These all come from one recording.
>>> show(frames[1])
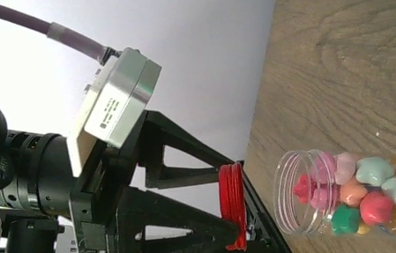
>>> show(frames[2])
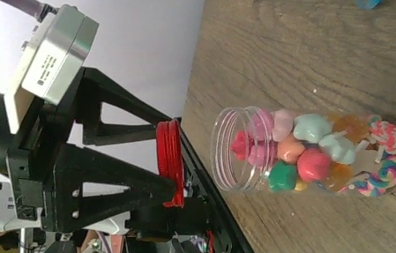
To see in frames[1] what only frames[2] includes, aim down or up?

down

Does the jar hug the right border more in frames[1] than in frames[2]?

yes

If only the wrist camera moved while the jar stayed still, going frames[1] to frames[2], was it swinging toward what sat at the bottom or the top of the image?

the bottom

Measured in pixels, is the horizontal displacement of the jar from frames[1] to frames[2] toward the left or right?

left

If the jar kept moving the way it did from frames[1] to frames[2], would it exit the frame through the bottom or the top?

the top

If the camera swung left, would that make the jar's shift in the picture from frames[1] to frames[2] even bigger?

no

